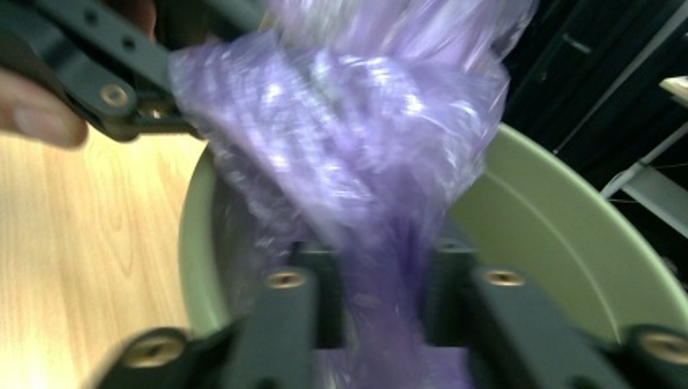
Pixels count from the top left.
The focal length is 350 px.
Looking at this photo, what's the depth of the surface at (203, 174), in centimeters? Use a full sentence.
From where the picture was taken, the surface at (203, 174) is about 11.3 centimeters away.
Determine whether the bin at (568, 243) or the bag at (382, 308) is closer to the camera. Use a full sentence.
Weighing the bin at (568, 243) against the bag at (382, 308) for camera distance, the nearer is the bag.
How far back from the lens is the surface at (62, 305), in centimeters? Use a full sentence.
Along the camera's viewing axis, the surface at (62, 305) is 25.4 centimeters out.
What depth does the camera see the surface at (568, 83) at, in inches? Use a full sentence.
The distance from the camera to the surface at (568, 83) is 71.6 inches.
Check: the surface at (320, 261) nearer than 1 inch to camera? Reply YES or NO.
NO
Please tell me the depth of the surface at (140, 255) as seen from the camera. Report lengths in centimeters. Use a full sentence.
The estimated depth of the surface at (140, 255) from the camera is 29.8 centimeters.
